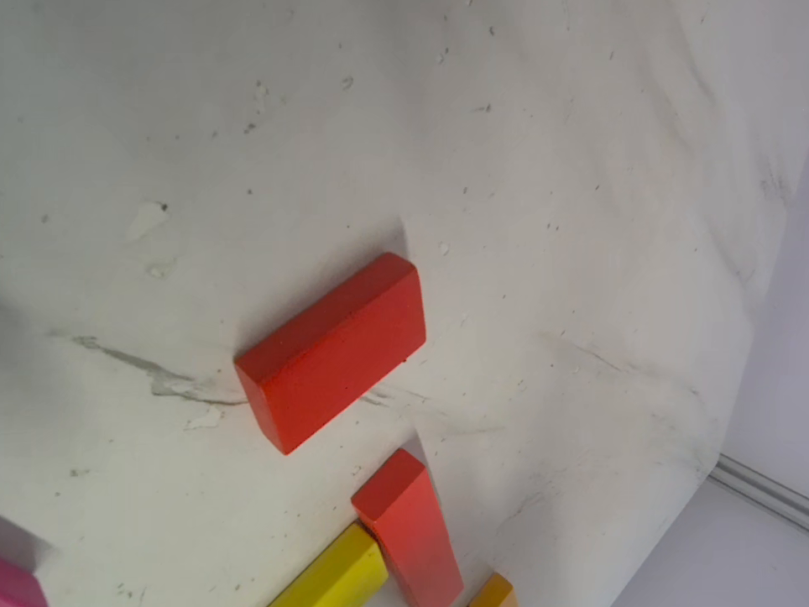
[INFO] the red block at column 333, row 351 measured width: 0.030 m
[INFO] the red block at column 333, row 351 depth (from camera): 0.162 m
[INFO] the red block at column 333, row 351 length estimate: 0.061 m
